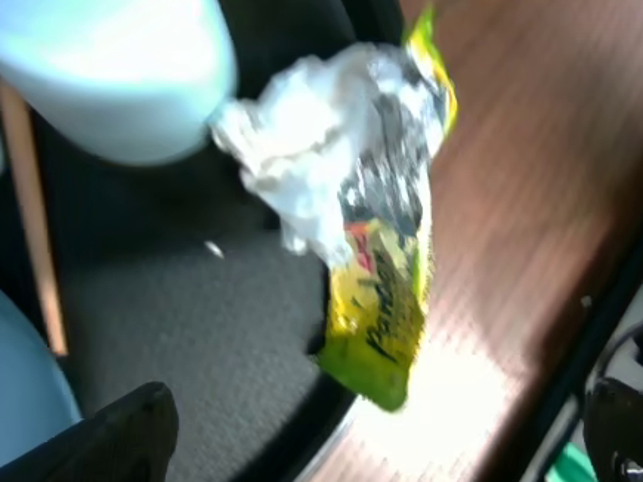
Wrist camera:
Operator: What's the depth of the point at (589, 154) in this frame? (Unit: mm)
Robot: 238 millimeters.
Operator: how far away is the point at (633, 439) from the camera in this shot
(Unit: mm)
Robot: 73 millimeters.
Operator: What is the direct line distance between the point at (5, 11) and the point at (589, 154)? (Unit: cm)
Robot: 24.5 centimeters.
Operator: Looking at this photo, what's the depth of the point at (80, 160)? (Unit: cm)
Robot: 19.4 centimeters.
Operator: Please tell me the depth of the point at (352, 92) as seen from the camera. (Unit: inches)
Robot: 7.0 inches.
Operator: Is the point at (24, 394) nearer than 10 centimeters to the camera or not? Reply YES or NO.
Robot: NO.
